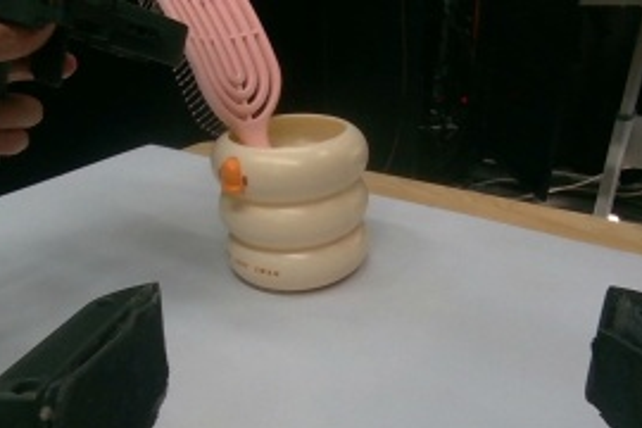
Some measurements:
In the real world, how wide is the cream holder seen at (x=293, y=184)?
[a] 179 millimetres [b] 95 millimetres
[b]
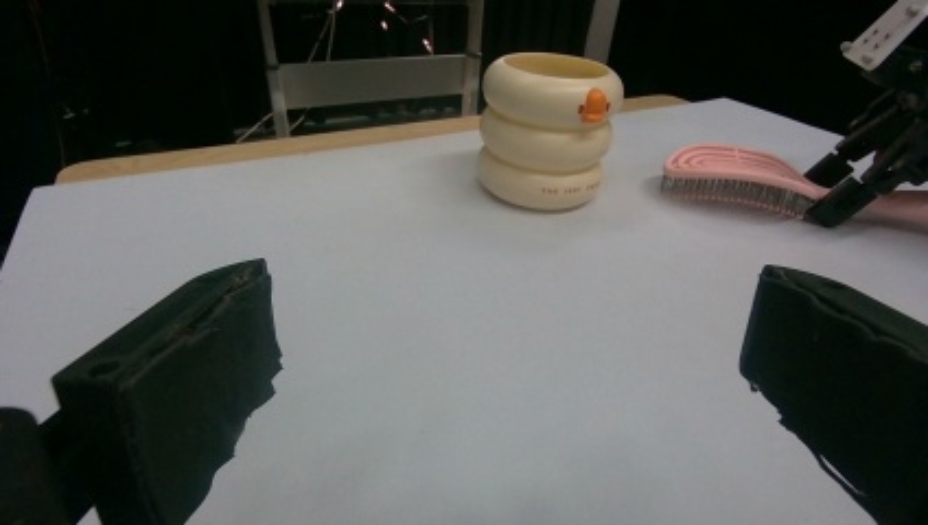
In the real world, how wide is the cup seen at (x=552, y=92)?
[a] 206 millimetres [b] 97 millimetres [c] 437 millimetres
[b]
